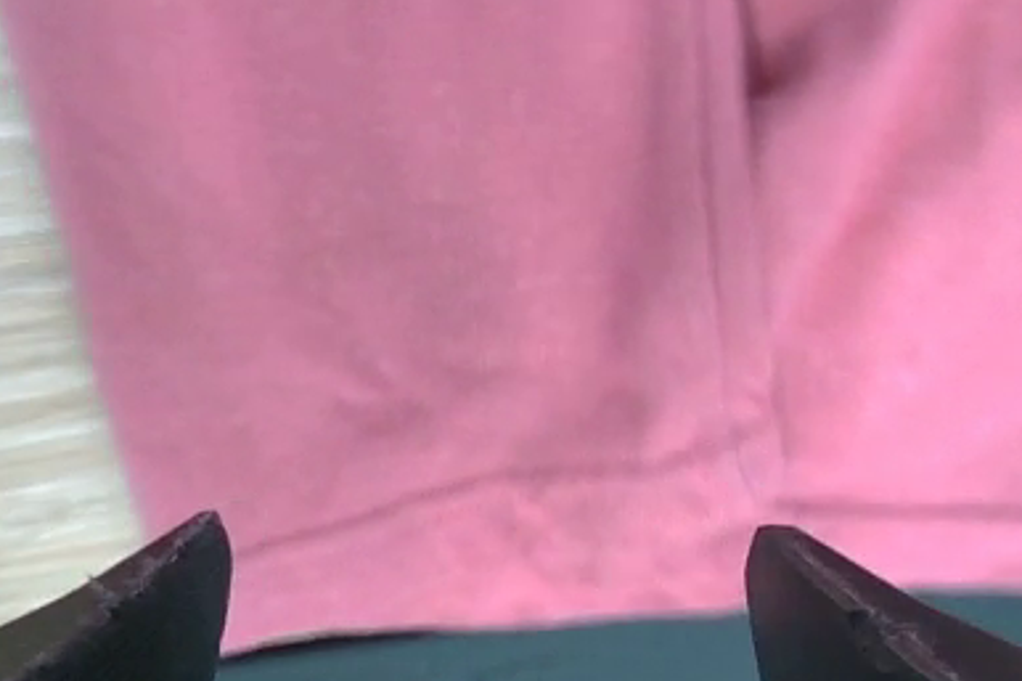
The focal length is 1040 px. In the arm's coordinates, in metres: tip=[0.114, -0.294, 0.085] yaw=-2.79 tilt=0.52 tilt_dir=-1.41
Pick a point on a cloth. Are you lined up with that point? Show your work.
Cloth: pixel (578, 181)
Where the gripper would land: (458, 381)
Offset right in the image ≈ 0.025 m
Offset up in the image ≈ 0.041 m
Image right, in the arm's axes = (cos(yaw), sin(yaw)) = (cos(-2.79), sin(-2.79)) = (-0.939, -0.344)
Image up, in the arm's axes = (-sin(yaw), cos(yaw)) = (0.344, -0.939)
Move = offset right × image right + offset up × image up = 0.025 × (-0.939, -0.344) + 0.041 × (0.344, -0.939) = (-0.009, -0.047) m
New position = tip + move = (0.114, -0.294) + (-0.009, -0.047) = (0.105, -0.341) m
Distance to move = √((-0.009)² + (-0.047)²) = 0.048 m
Lined up (within 0.02 m)? 0.048 ≥ 0.02, so no
